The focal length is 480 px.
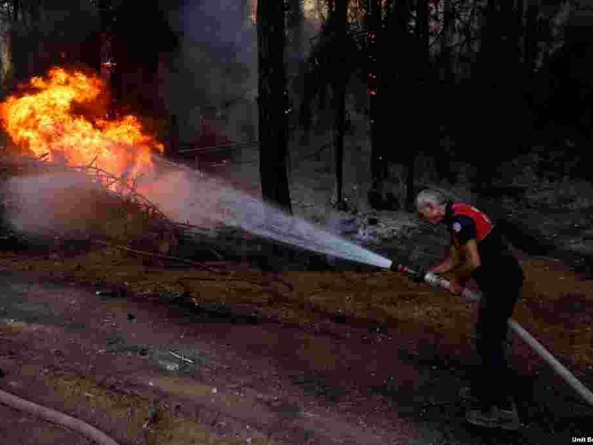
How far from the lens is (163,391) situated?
480 cm

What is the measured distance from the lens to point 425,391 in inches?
202

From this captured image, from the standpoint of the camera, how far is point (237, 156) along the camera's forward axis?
21059 mm

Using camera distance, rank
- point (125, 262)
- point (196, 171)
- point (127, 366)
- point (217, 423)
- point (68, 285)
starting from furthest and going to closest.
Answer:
point (196, 171) > point (125, 262) > point (68, 285) > point (127, 366) > point (217, 423)

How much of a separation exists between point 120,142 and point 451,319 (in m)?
12.5

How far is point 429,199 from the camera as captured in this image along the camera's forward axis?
477 centimetres

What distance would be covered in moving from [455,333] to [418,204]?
8.61 ft

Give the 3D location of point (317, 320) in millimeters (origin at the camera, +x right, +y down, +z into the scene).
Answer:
(297, 1386, 6793)

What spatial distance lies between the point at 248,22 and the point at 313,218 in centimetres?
1981

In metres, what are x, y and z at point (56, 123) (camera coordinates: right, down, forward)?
(-7.25, -3.00, 14.62)

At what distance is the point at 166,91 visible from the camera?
22819 millimetres

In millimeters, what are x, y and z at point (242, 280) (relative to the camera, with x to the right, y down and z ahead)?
(-948, 1018, 8430)

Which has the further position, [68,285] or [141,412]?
[68,285]

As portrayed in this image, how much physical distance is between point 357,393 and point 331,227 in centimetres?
863

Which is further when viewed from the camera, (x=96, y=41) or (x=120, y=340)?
(x=96, y=41)

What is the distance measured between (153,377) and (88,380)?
2.10 ft

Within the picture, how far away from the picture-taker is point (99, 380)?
4.93 metres

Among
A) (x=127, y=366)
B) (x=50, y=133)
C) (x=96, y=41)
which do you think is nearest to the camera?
(x=127, y=366)

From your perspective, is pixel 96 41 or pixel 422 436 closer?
pixel 422 436

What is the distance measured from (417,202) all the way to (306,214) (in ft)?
30.9

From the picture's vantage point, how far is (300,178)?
17.7 metres

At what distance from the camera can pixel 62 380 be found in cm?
489

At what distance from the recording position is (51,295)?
7.01 metres
